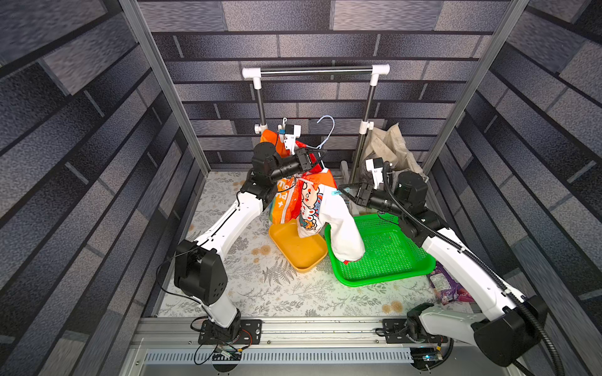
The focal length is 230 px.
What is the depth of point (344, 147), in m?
1.155
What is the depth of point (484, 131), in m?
0.851
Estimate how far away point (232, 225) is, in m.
0.509
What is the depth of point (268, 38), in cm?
79.6
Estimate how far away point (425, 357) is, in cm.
71.6
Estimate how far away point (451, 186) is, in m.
1.046
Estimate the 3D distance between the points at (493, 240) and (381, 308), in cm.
46.4
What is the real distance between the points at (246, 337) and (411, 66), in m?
1.135
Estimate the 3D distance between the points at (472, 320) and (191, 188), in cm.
118.0
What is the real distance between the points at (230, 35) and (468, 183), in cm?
107.2
